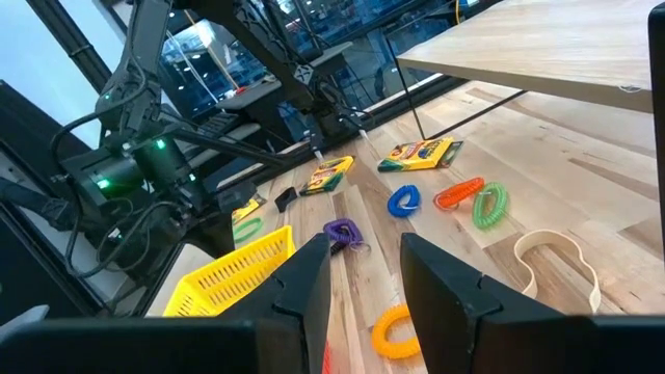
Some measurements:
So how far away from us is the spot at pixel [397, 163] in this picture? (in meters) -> 0.510 meters
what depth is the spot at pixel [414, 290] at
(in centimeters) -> 9.0 centimeters
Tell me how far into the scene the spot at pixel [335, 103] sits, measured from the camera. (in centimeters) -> 71.4 centimeters
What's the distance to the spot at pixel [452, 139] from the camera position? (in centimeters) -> 49.8 centimeters
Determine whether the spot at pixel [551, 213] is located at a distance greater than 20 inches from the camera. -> no
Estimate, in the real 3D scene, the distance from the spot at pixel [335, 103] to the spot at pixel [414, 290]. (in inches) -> 25.9 inches
